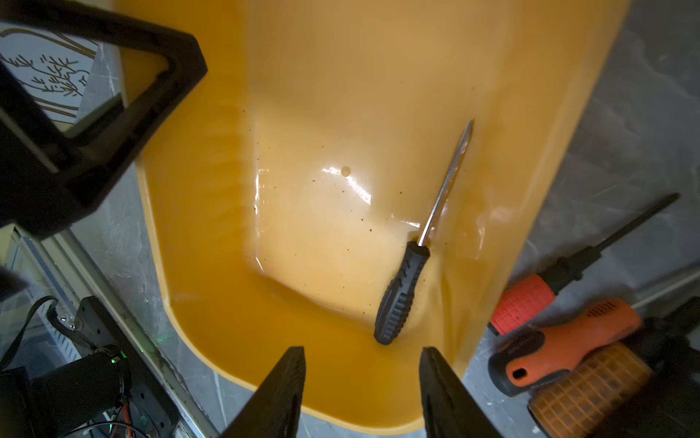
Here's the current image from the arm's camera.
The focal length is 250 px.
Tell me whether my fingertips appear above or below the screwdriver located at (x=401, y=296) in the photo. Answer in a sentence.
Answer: In the photo, the fingertips are below the screwdriver located at (x=401, y=296).
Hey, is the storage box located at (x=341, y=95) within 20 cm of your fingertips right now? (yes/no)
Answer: yes
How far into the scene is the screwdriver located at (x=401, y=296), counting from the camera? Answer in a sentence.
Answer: In camera coordinates, the screwdriver located at (x=401, y=296) has a depth of 16.0 cm.
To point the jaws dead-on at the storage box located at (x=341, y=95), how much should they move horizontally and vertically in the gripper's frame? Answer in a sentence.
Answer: The alignment correction needed for the storage box located at (x=341, y=95) in the end effector's frame is 0.9 cm to the left and 8.4 cm up.
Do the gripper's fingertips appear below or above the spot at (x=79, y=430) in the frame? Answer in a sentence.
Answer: The gripper's fingertips appear above the spot at (x=79, y=430) in the frame.
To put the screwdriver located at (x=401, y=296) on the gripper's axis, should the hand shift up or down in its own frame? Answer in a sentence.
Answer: To aim directly at the screwdriver located at (x=401, y=296), the end effector must shift, in its own frame, down.
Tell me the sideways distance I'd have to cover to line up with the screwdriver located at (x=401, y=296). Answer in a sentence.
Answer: The horizontal offset in the image from the tool tip to the screwdriver located at (x=401, y=296) is 3.0 cm to the right.
